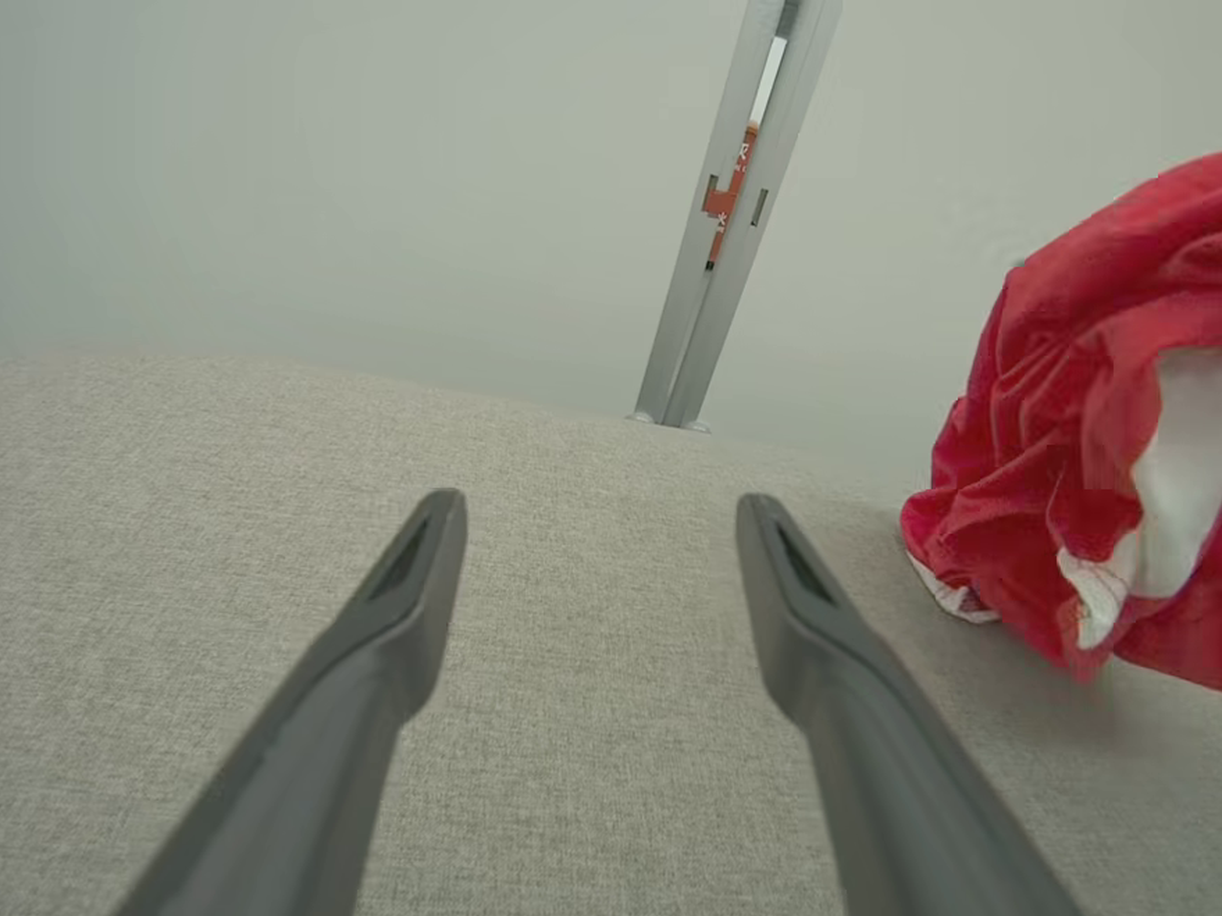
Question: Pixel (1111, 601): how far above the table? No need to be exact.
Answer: about 3 inches

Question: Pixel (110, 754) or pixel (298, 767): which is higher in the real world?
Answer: pixel (298, 767)

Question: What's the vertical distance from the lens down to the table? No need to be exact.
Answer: about 8 inches

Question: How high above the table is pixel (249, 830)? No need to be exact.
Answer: about 5 inches

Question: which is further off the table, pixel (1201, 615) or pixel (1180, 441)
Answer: pixel (1180, 441)

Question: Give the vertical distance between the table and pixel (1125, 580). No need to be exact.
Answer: about 3 inches

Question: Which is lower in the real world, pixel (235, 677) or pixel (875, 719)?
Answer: pixel (235, 677)

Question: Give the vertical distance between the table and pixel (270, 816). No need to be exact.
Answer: about 5 inches

